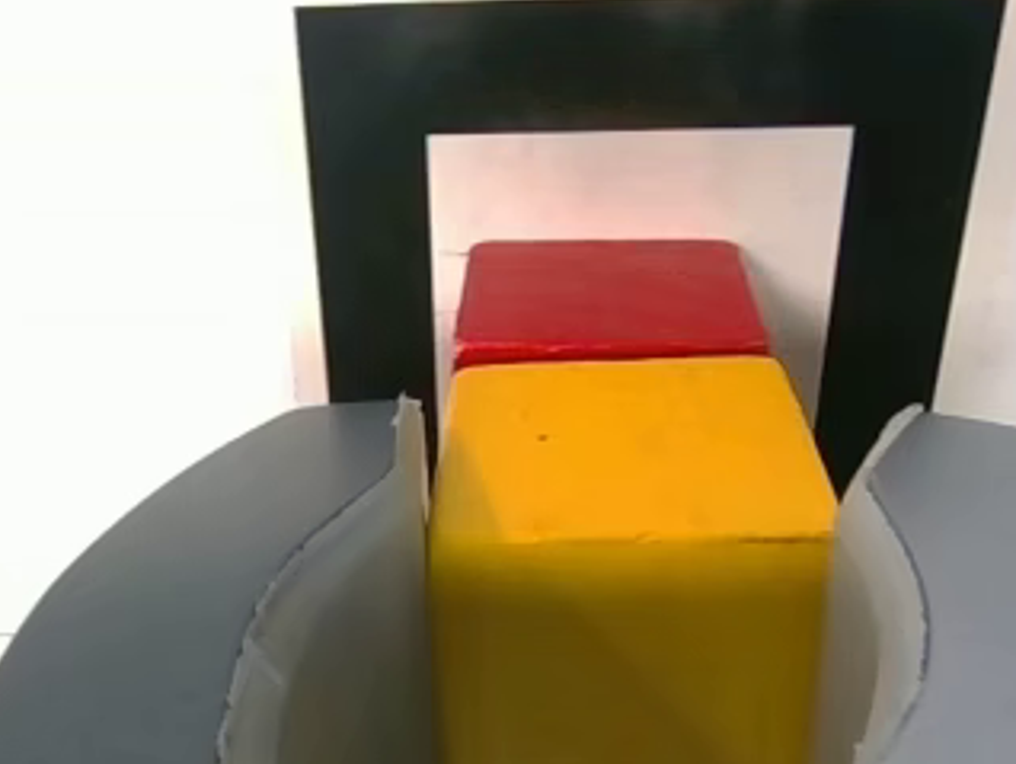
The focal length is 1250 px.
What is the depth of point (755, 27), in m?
0.172
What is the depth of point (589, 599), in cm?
11.4
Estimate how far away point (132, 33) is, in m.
0.179
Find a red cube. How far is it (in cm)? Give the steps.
Pixel: (608, 298)
Opposite edges: (462, 305), (752, 293)
Size in the image = √((752 − 462)² + (305 − 293)²) = 290 px
Real size ≈ 3.8 cm
Depth = focal length × real size ÷ size in the image = 1250 × 3.8 ÷ 290 = 16.4 cm
